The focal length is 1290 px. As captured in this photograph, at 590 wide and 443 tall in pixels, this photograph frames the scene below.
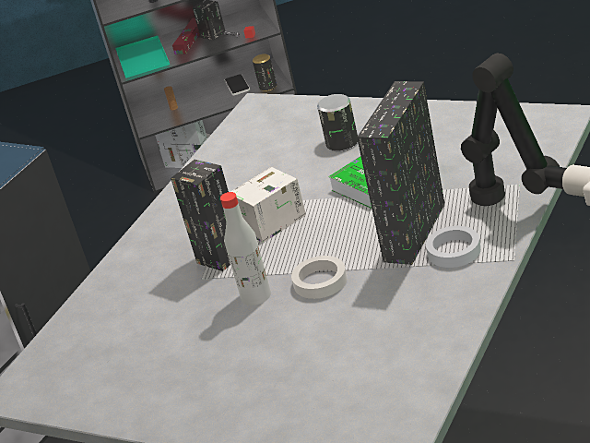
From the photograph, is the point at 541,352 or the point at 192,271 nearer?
the point at 192,271

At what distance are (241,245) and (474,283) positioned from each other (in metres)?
0.437

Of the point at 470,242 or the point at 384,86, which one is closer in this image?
the point at 470,242

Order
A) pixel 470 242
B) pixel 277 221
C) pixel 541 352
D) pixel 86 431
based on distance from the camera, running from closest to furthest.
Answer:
pixel 86 431 < pixel 470 242 < pixel 277 221 < pixel 541 352

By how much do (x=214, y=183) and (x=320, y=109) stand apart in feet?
1.401

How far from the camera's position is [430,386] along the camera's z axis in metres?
2.169

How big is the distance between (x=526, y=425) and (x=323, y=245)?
1056mm

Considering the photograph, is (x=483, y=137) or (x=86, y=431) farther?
(x=483, y=137)

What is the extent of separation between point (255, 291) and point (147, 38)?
8.127 feet

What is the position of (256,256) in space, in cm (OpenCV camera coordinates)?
(-7.2, 6.5, 241.6)

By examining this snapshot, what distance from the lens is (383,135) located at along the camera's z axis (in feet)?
7.606

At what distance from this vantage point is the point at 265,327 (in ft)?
7.869

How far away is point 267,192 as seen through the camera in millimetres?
2613

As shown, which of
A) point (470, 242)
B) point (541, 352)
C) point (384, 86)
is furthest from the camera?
point (384, 86)

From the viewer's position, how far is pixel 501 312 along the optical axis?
2.317 m

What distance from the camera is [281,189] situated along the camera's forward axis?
8.583 ft

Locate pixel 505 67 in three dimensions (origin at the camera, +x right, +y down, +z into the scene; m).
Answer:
(0.390, -0.284, 2.386)

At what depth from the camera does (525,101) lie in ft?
15.474

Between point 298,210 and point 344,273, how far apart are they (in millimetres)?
262

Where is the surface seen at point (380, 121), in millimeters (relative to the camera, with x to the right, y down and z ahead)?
(156, -184, 2363)

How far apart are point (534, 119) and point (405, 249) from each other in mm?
557

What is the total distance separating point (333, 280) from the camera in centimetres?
243.3

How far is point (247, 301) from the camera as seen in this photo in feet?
8.076
